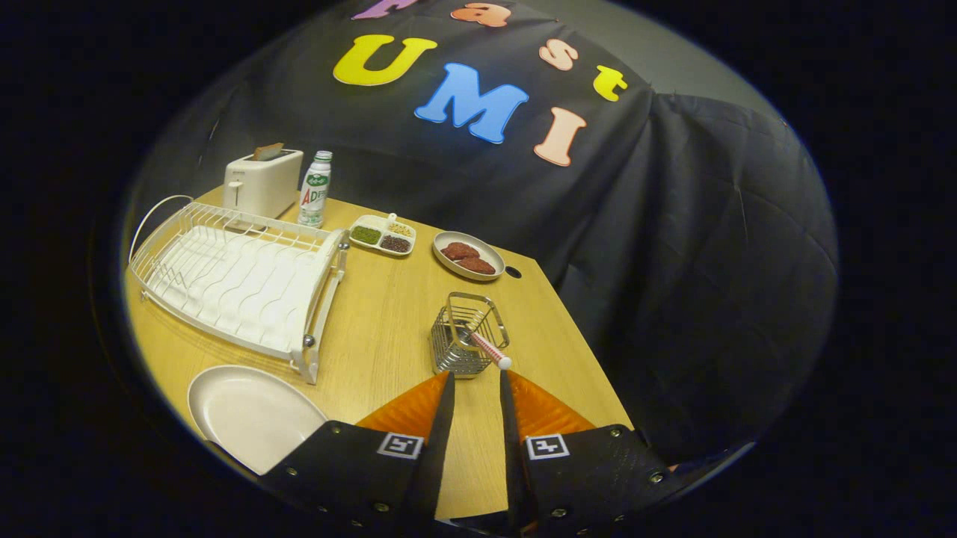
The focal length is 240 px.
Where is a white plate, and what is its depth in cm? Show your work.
Pixel: (446, 237)
Edge pixels: (433, 239), (501, 273)
Apparent size = √((501 − 433)² + (273 − 239)²) = 76 px
Real size ≈ 19.5 cm
Distance = focal length × real size / apparent size = 240 × 19.5 / 76 = 61.6 cm
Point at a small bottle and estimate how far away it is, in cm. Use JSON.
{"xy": [314, 191], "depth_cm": 36.1}
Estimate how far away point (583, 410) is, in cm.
32.6
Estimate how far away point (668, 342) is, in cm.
65.5
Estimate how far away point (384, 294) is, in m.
0.38
